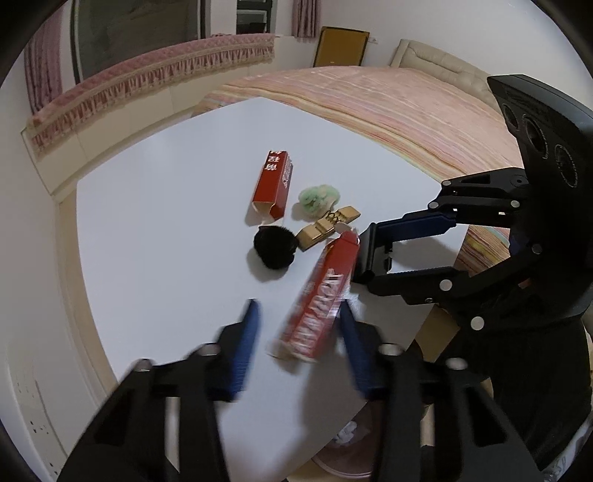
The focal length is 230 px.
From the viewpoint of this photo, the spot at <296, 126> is 0.272 meters away.
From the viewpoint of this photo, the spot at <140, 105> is 0.949 meters away.
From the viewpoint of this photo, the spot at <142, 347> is 0.105 meters away.
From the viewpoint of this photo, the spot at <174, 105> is 1.147 meters away.
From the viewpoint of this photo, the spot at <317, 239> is 0.156 meters away.
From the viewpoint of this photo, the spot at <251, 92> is 0.627 meters away.
